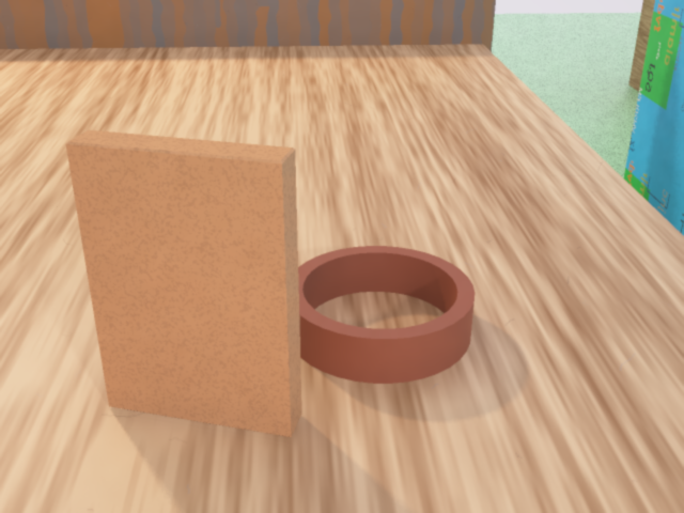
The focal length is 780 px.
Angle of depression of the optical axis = 27°
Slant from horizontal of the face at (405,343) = 88°
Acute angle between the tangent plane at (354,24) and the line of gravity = 0°
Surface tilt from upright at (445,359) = 0°
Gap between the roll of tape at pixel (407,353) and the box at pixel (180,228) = 3 cm
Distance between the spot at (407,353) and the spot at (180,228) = 12 cm
